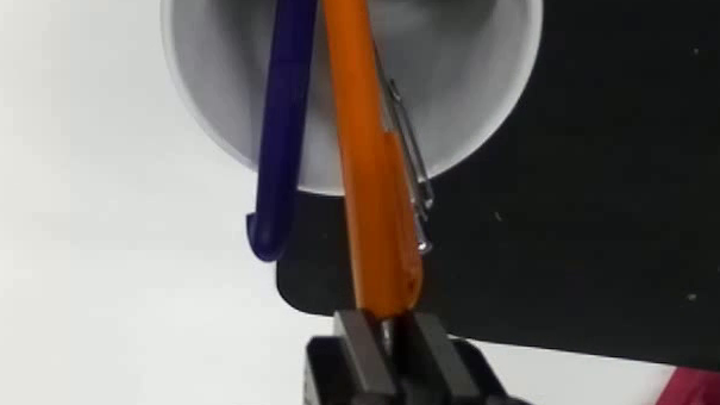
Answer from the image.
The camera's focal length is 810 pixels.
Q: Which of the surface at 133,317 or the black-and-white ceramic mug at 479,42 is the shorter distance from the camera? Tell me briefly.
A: It looks like the black-and-white ceramic mug at 479,42 is nearer.
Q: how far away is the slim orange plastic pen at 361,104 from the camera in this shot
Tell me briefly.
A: Depth: 19 centimetres.
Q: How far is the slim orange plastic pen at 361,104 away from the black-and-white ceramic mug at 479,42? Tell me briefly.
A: It comes to 6 centimetres.
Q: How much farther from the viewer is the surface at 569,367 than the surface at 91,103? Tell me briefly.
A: Close to 7 centimetres.
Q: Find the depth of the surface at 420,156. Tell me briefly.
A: Depth: 22 centimetres.
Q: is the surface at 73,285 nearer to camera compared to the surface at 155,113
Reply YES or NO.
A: NO
